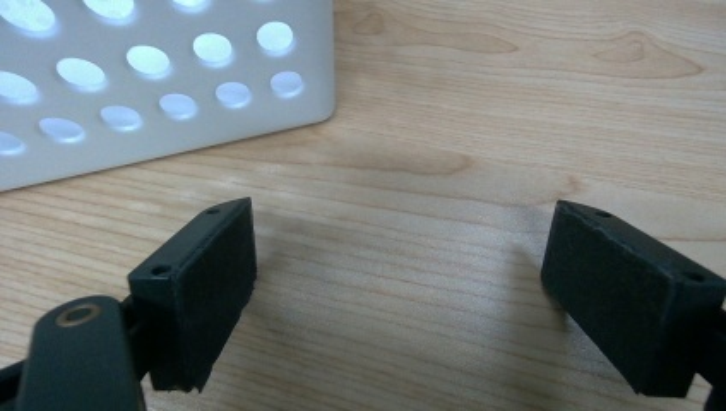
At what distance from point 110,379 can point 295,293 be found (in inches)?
2.17

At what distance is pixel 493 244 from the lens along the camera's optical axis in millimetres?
107

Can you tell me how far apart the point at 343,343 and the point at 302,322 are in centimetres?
1.2

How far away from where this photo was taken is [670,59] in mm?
141

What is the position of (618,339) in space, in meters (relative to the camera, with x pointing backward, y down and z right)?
(-0.068, 0.025, 0.048)

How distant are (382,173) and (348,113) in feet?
0.088

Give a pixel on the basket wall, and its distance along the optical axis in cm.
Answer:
(153, 86), 9.5 cm

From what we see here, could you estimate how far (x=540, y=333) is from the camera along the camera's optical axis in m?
0.095

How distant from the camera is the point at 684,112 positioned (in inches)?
5.08

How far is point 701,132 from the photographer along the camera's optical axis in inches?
4.92

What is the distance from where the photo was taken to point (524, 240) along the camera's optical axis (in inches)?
4.22

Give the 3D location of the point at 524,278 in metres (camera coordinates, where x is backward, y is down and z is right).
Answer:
(-0.102, 0.020, 0.045)

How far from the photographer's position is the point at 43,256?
10.5cm

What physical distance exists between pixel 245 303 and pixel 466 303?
58 mm

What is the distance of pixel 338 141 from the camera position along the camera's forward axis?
12.3 centimetres

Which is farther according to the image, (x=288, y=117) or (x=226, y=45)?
(x=288, y=117)

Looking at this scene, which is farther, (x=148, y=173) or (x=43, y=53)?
(x=148, y=173)

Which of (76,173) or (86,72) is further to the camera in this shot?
(76,173)
